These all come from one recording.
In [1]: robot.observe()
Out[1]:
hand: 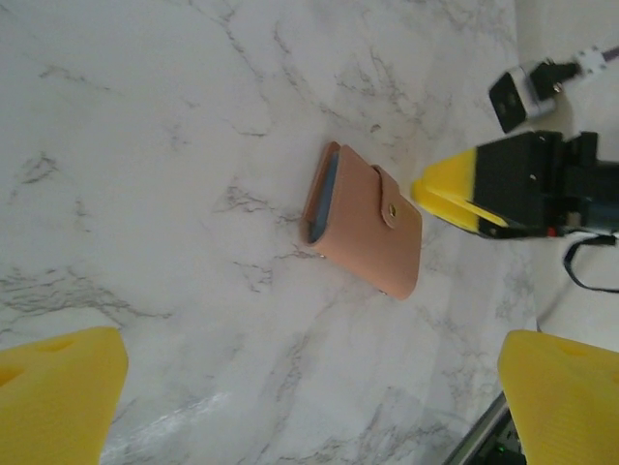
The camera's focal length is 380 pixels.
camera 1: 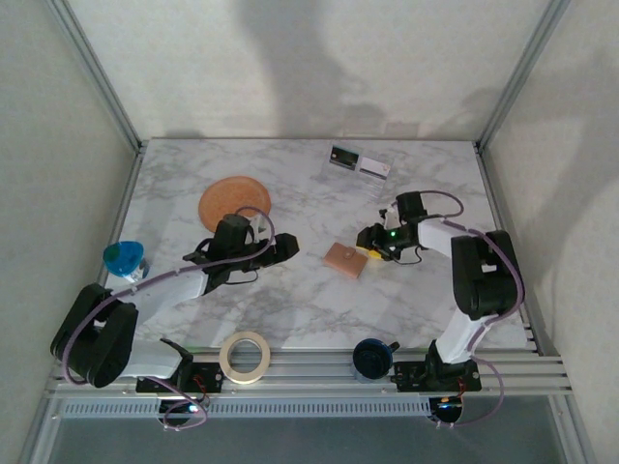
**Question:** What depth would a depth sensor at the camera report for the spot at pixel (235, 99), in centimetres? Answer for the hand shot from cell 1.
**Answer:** 20.2 centimetres

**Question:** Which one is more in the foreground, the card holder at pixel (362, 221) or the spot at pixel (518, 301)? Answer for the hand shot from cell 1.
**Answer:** the card holder at pixel (362, 221)

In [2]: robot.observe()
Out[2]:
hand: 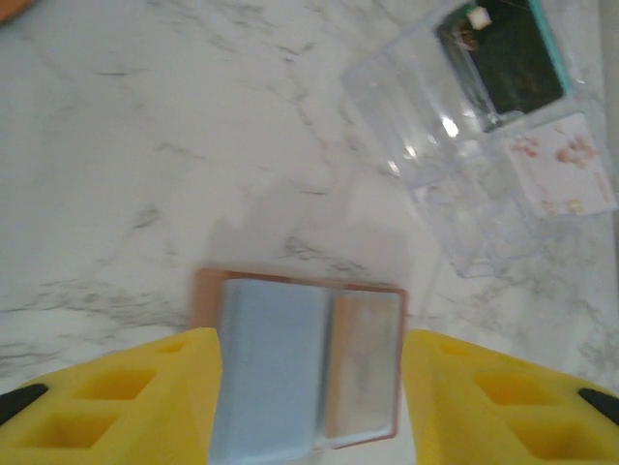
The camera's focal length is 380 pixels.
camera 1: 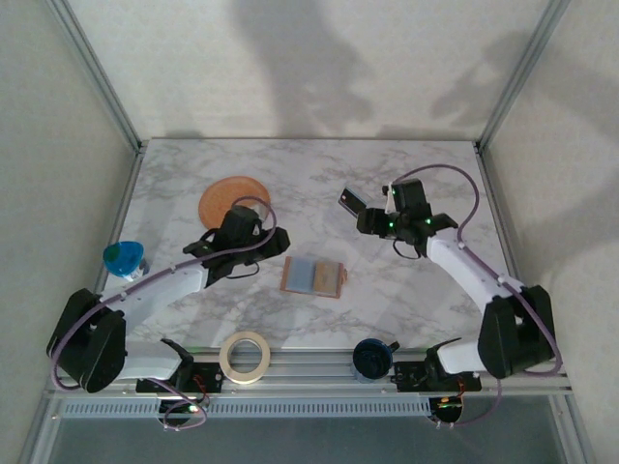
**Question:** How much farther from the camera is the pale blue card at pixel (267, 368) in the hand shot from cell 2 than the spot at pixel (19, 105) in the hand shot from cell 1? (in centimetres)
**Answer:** 6.5 centimetres

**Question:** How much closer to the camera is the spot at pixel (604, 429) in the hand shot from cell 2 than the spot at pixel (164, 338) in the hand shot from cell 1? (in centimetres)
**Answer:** 11.6 centimetres

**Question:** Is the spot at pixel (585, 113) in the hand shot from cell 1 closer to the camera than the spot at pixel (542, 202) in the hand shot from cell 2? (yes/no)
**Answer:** no

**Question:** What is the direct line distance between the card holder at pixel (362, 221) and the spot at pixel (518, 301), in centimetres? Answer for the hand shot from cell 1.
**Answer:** 42.0 centimetres

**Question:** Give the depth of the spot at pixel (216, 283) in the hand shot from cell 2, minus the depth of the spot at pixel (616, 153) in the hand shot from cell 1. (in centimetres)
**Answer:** -36.2 centimetres

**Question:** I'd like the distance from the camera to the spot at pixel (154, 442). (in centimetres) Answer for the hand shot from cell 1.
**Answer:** 16.5 centimetres

